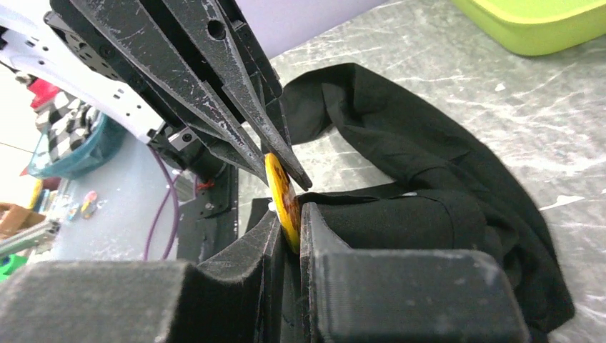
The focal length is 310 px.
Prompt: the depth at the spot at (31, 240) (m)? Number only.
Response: 0.720

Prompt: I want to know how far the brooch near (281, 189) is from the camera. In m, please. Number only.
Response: 0.129

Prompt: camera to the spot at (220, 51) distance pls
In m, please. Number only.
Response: 0.138

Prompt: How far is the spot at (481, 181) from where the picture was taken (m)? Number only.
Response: 0.358

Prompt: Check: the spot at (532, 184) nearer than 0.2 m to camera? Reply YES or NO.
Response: NO

